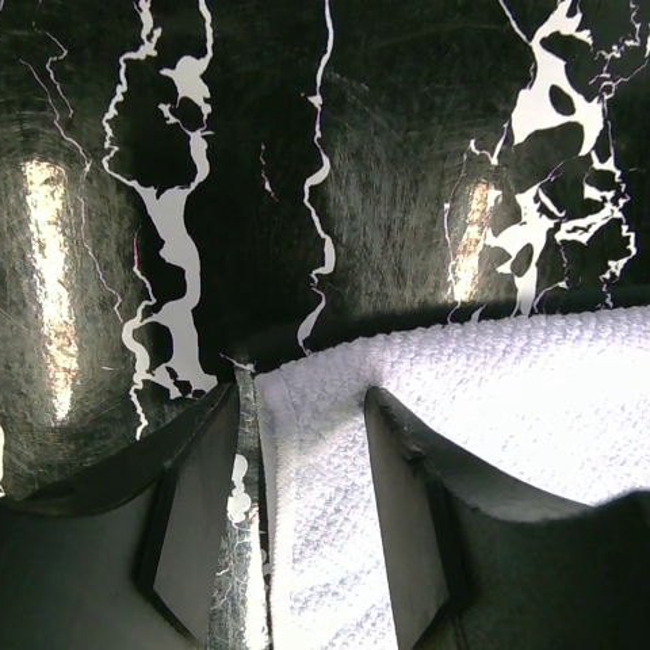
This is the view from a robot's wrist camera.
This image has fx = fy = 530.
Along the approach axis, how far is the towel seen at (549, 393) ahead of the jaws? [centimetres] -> ~1.2 centimetres
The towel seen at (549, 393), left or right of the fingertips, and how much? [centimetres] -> right by 8.0 centimetres
